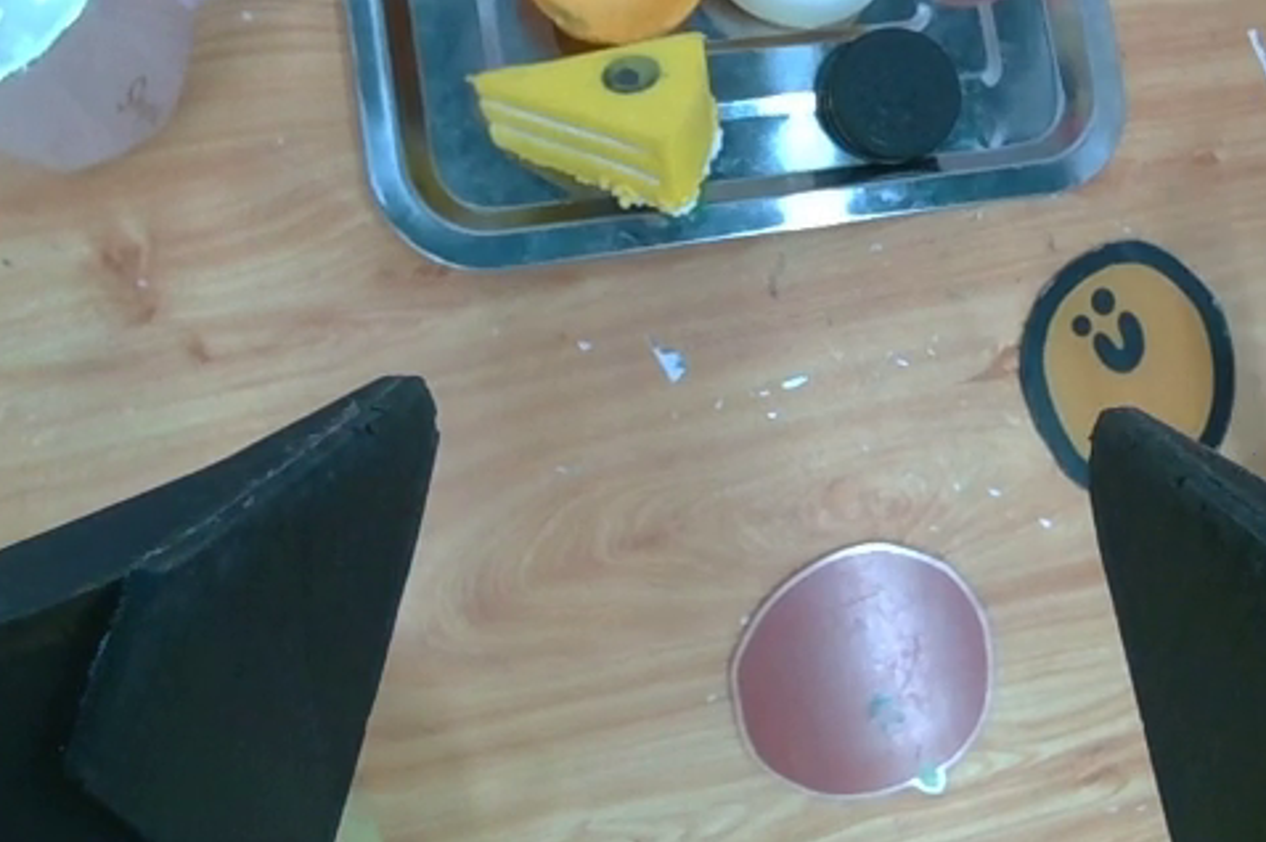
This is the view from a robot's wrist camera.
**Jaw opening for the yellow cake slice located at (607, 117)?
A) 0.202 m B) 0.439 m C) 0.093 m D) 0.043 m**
D

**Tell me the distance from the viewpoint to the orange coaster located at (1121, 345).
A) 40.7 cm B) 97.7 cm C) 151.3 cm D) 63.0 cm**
A

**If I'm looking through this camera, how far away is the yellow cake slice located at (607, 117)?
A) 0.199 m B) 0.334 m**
B

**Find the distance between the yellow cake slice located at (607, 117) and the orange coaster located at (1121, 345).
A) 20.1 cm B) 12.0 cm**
A

